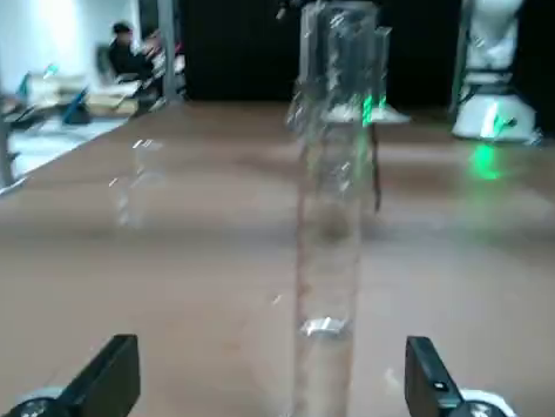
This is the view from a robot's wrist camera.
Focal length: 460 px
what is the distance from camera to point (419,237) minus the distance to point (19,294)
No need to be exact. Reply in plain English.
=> It's 13 cm deeper.
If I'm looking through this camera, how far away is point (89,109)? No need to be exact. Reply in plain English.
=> 140 cm, roughly.
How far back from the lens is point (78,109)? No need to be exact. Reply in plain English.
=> Close to 136 cm.
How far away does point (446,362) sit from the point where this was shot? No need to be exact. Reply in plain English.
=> The depth is 34 cm.
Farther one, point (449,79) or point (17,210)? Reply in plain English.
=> Point (449,79) is further away.
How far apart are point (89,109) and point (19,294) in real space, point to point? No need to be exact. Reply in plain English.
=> 109 cm
